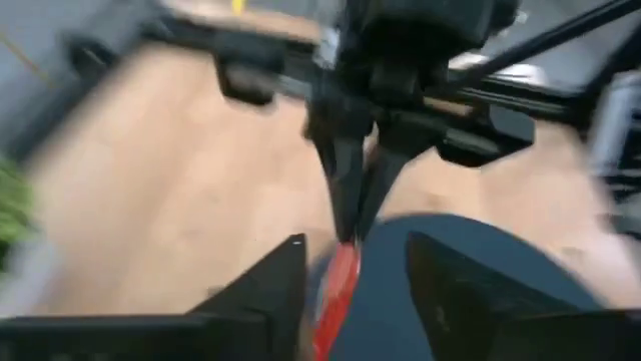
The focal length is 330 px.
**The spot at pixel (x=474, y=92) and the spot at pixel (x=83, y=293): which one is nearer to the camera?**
The spot at pixel (x=83, y=293)

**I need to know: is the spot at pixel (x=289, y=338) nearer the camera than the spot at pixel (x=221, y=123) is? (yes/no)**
Yes

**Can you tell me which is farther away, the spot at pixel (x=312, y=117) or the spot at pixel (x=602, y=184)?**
The spot at pixel (x=602, y=184)

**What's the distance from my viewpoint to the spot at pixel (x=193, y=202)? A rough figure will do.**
Roughly 36 cm

